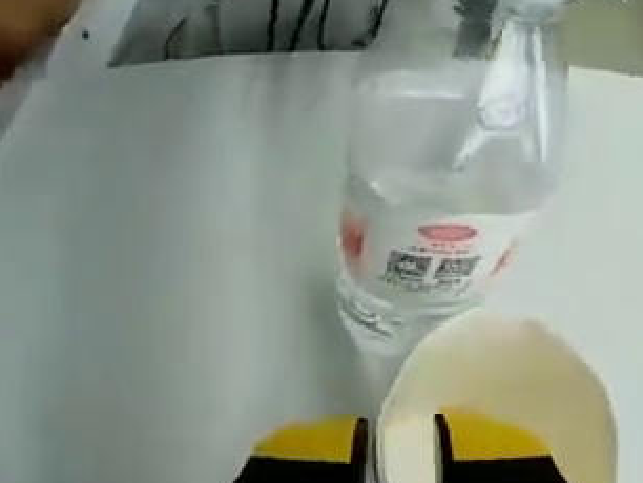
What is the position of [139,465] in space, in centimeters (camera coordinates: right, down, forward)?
(-8.0, 9.4, 15.9)

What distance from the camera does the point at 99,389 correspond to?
17.7cm

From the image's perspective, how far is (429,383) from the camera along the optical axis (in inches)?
4.32

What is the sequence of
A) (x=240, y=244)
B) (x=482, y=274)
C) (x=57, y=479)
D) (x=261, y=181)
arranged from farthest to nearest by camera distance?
1. (x=261, y=181)
2. (x=240, y=244)
3. (x=57, y=479)
4. (x=482, y=274)

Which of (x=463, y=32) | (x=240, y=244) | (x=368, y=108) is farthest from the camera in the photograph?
(x=240, y=244)

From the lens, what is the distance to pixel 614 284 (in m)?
0.207

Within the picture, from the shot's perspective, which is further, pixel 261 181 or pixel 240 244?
pixel 261 181

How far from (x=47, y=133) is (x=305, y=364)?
0.791ft

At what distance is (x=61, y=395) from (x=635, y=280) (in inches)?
12.12

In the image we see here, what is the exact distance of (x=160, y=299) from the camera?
202 mm

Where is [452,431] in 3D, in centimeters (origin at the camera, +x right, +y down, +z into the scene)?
(2.9, 4.4, 9.3)

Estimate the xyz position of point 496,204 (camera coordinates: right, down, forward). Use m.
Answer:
(0.039, -0.008, 0.094)

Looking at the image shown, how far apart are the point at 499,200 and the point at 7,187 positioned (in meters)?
0.291

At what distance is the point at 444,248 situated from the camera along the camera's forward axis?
106 millimetres

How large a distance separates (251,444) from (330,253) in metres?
0.099

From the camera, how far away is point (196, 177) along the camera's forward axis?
0.799 ft

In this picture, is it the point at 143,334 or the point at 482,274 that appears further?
the point at 143,334

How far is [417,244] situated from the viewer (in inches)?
4.19

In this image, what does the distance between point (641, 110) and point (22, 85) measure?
71.3 cm

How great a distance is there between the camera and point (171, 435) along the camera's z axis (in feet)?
0.550

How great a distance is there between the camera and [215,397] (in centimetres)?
17.8

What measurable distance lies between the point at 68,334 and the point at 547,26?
22.5 centimetres

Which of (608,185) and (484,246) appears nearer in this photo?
(484,246)
